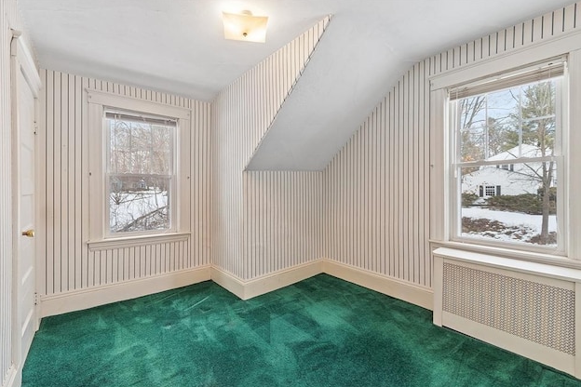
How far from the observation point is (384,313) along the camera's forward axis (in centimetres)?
267

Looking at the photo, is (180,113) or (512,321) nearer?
(512,321)

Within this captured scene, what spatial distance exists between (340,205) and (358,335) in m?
1.76

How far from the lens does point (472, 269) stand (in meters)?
2.24

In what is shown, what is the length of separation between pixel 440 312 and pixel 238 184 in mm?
2372

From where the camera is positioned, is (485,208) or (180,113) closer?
(485,208)

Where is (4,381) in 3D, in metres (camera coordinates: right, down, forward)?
(-1.56, 1.03, 1.50)

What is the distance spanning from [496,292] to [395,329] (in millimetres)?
853

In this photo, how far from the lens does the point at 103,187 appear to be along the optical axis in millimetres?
2953

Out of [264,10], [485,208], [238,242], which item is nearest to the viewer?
[264,10]

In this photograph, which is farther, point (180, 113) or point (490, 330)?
point (180, 113)

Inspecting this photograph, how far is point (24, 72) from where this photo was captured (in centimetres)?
199

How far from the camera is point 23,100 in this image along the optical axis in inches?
80.2

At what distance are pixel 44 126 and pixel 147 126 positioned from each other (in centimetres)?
92

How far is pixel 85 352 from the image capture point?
2.09m

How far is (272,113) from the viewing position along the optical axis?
269cm

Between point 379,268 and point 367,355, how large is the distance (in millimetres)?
1315

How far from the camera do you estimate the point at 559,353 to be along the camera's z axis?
1.85 meters

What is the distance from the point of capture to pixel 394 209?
3.07 metres

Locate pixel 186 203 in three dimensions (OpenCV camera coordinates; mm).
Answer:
(-1326, 126, 3498)

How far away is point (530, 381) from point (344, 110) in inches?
104

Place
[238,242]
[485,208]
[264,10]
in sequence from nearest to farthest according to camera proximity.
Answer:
[264,10] → [485,208] → [238,242]

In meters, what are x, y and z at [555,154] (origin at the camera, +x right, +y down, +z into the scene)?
(2.06, -0.30, 2.10)
